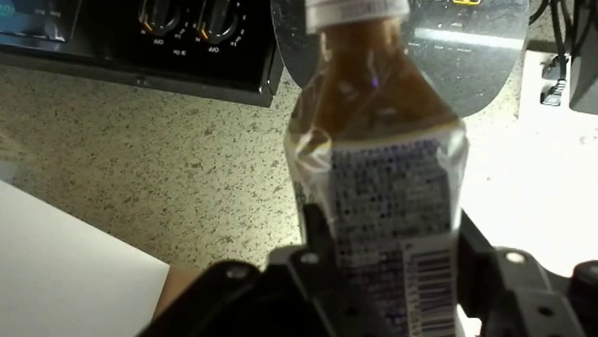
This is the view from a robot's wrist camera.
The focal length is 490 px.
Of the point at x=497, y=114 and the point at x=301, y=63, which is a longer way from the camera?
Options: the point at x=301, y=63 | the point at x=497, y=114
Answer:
the point at x=497, y=114
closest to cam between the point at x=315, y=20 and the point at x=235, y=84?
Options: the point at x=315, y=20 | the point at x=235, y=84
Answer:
the point at x=315, y=20
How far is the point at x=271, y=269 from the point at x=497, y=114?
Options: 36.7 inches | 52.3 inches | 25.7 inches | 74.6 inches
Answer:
25.7 inches
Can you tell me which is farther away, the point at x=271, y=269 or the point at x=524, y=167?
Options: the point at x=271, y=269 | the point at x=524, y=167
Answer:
the point at x=524, y=167
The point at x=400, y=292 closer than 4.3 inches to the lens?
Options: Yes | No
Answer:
No
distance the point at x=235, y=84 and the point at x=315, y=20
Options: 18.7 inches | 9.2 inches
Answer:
18.7 inches
